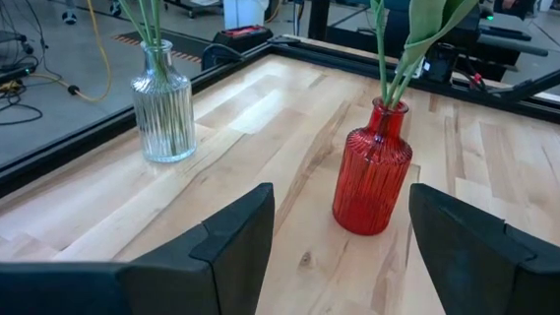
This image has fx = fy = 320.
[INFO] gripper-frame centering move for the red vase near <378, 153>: Right 4 centimeters, then down 4 centimeters.
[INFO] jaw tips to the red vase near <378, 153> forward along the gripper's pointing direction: 15 centimeters.
